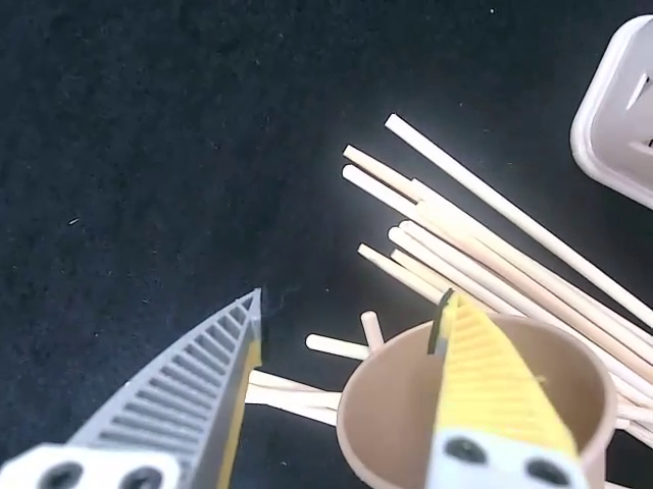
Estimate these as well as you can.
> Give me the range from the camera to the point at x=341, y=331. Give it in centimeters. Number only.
18.2
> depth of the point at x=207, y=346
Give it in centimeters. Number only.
10.4
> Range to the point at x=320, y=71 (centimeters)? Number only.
18.3
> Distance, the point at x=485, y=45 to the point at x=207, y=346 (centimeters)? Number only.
16.0
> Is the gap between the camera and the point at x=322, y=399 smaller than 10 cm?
no
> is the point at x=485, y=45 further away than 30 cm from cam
no
